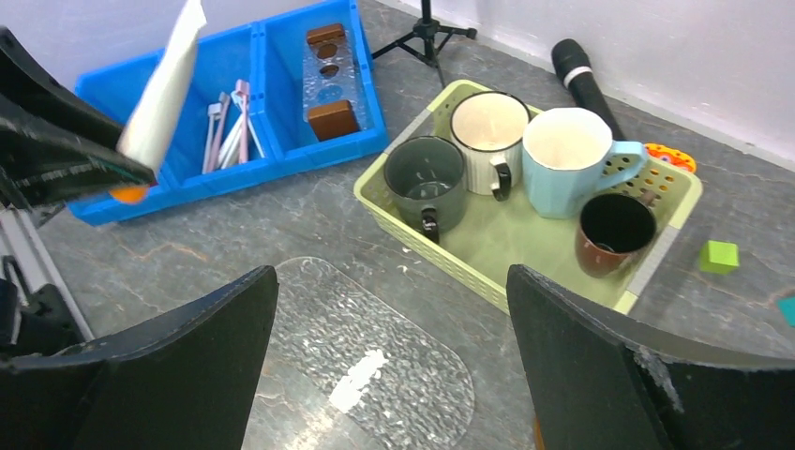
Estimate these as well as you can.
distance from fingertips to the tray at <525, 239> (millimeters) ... 360
